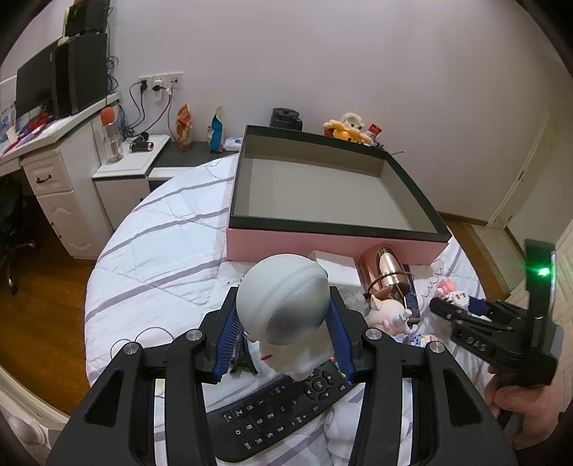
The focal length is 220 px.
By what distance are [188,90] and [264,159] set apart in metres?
0.86

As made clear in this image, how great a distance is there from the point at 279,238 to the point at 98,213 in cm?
105.0

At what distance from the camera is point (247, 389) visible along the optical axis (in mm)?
138

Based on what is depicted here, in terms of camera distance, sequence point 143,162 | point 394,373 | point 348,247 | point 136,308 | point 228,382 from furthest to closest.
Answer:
point 143,162 > point 348,247 > point 136,308 > point 228,382 > point 394,373

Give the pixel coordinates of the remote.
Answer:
(279, 412)

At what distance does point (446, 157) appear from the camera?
1280mm

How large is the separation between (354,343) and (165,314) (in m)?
0.16

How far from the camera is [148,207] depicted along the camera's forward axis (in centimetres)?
25.0

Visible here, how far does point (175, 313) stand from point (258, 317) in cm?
11.8

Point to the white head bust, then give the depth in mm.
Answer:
(287, 305), 90 mm

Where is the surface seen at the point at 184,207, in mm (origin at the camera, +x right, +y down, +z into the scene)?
(-121, -36, 258)

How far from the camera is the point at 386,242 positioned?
222mm

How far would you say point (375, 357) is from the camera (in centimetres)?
6.3

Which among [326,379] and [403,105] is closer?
[326,379]

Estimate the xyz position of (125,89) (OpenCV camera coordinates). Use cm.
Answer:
(-80.8, -75.6, 73.5)

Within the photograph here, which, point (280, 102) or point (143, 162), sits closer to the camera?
point (143, 162)

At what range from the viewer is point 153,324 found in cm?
15.5

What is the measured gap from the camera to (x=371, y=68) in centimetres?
84.6

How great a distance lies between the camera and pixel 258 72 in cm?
84.0
